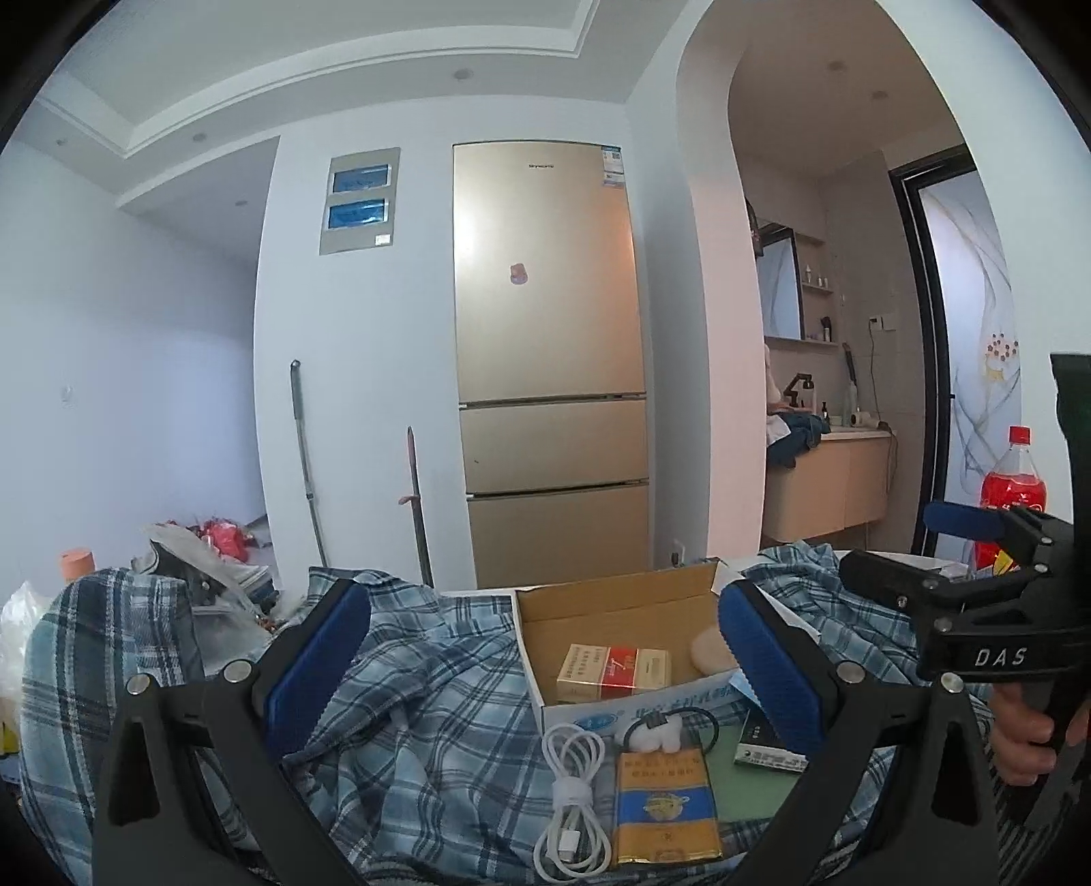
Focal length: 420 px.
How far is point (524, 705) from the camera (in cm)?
28.9
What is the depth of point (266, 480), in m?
1.499
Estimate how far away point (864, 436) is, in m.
1.361
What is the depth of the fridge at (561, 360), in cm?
116.0
